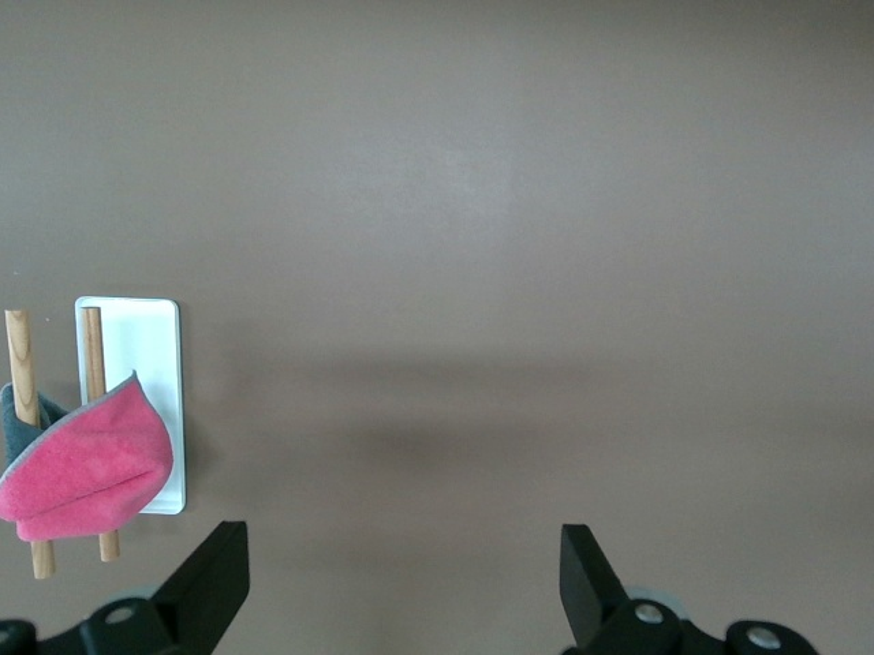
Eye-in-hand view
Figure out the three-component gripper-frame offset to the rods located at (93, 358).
Left 29.7 cm, then up 1.4 cm, then forward 30.0 cm
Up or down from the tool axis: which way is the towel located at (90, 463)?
Down
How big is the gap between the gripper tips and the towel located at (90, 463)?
40.7 cm
